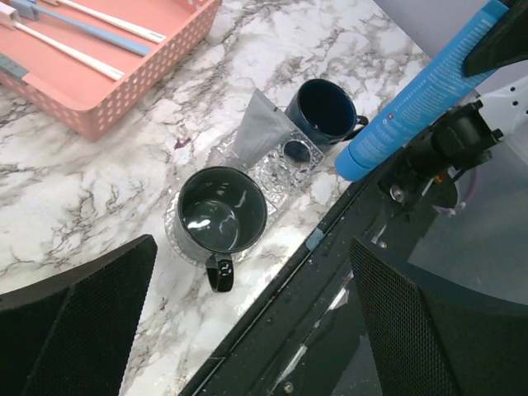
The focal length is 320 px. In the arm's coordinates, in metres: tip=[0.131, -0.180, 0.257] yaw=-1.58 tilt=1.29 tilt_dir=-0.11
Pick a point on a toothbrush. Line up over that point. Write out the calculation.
Toothbrush: pixel (13, 21)
Spot straight below the gripper: (184, 298)
Gap right in the picture: about -0.236 m
Gap up in the picture: about 0.310 m
Picture right, in the arm's axes = (cos(yaw), sin(yaw)) = (cos(-1.58), sin(-1.58)) = (-0.009, -1.000)
Picture up, in the arm's axes = (-sin(yaw), cos(yaw)) = (1.000, -0.009)
Move = gap right * picture right + gap up * picture up = -0.236 * (-0.009, -1.000) + 0.310 * (1.000, -0.009) = (0.312, 0.233) m
Goal = tip + move = (0.131, -0.180) + (0.312, 0.233) = (0.443, 0.053) m
Distance to move = sqrt(0.312^2 + 0.233^2) = 0.389 m
Lined up already (within 0.02 m)? 0.389 >= 0.02, so no
